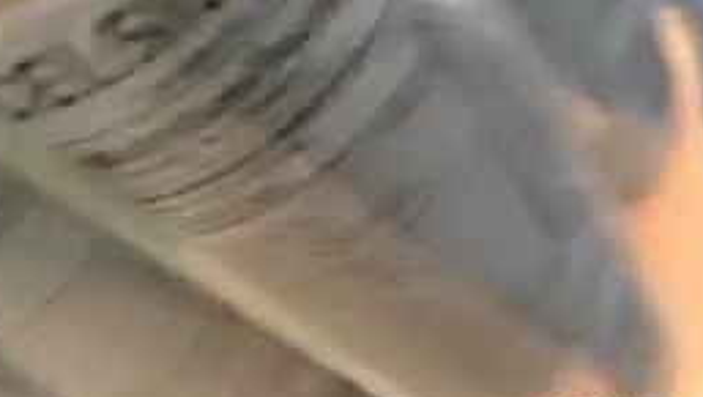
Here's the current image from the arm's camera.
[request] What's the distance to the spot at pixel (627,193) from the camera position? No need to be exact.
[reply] 8 in
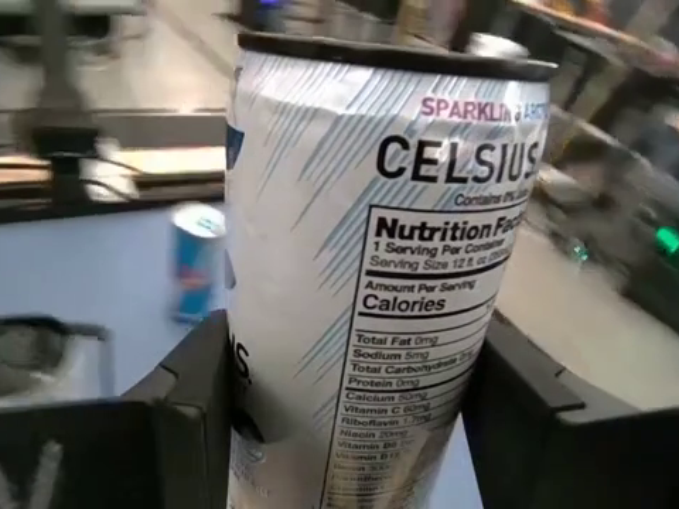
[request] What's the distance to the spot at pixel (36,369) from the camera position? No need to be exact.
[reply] 9 in
